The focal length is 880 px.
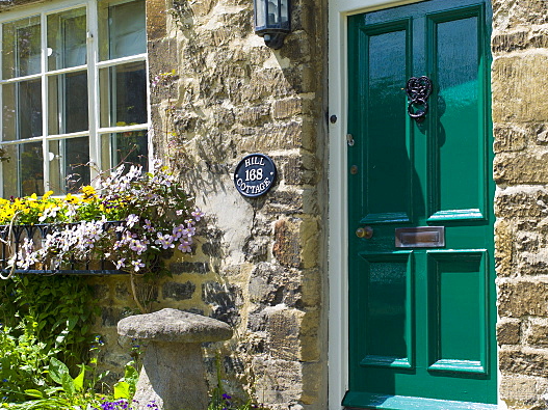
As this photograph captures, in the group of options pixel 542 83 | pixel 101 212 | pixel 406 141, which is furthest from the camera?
pixel 101 212

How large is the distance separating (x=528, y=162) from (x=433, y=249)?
76 cm

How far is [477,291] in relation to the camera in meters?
4.17

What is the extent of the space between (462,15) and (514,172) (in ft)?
3.04

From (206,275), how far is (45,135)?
1768mm

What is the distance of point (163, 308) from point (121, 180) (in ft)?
2.55

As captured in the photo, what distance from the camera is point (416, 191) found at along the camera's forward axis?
4.38 meters

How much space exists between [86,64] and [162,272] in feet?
5.18

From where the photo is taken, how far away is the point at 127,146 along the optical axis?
18.3ft

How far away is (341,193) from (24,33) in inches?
113

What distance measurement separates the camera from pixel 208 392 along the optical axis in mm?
4706

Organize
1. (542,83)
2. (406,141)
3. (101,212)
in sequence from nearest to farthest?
(542,83) < (406,141) < (101,212)

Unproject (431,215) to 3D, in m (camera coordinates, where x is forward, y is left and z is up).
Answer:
(4.33, -0.78, -0.05)

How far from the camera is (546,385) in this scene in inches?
146

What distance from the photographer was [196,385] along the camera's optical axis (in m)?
4.42

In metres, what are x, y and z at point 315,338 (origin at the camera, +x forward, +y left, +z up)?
(4.55, -0.22, -0.70)

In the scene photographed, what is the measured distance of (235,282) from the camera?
15.9ft

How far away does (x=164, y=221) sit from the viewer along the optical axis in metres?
5.02

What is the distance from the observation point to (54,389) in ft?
15.9

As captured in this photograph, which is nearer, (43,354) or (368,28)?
(368,28)

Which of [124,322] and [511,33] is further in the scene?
[124,322]

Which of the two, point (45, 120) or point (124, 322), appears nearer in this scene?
point (124, 322)

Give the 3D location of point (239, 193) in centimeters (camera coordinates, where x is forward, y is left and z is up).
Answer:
(484, 19, 6)
